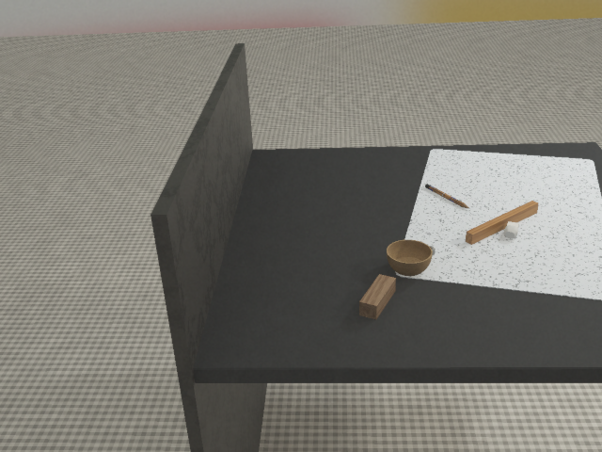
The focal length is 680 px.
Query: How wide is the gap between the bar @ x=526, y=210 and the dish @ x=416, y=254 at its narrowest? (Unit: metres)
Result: Roughly 0.10m.
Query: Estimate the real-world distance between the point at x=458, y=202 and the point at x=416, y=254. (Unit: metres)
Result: Roughly 0.22m.
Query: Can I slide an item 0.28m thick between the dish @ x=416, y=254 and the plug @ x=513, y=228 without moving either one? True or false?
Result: False.
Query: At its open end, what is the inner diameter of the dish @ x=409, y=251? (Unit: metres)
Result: Roughly 0.07m.
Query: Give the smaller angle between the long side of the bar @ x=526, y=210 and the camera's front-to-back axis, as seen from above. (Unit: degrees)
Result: Roughly 55 deg.
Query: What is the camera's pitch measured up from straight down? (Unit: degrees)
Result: Roughly 61 deg.
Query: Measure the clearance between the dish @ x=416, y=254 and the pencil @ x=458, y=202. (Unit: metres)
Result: Roughly 0.21m.
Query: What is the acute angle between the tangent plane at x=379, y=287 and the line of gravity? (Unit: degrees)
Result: Roughly 90 deg.
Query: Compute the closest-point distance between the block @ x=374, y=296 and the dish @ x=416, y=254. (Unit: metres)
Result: Roughly 0.03m.
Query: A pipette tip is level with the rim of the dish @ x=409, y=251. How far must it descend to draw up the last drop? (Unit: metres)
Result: Roughly 0.03m.
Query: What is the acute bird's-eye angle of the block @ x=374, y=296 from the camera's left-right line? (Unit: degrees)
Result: Roughly 63 deg.
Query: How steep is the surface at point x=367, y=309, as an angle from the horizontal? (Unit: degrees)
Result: Roughly 89 deg.
